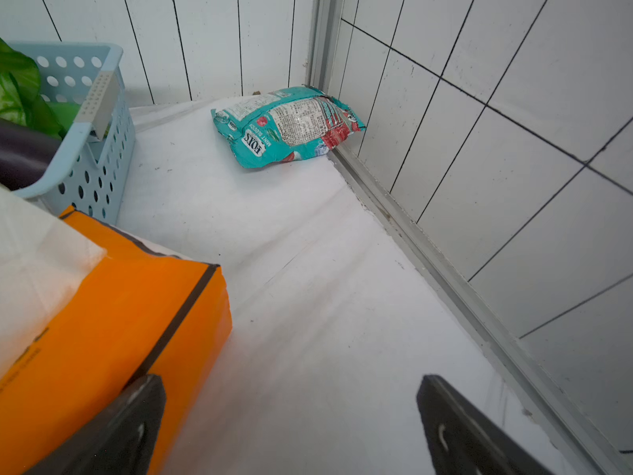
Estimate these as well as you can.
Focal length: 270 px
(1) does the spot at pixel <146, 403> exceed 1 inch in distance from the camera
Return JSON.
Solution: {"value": true}
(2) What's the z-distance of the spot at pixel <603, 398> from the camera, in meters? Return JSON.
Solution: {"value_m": 0.216}
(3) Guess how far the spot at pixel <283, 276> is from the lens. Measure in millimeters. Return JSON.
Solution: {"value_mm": 207}
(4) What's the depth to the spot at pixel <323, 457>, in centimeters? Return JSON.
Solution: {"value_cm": 14.0}
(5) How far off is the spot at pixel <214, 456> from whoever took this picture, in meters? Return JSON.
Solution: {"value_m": 0.131}
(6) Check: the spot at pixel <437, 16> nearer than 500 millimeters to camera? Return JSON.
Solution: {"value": true}
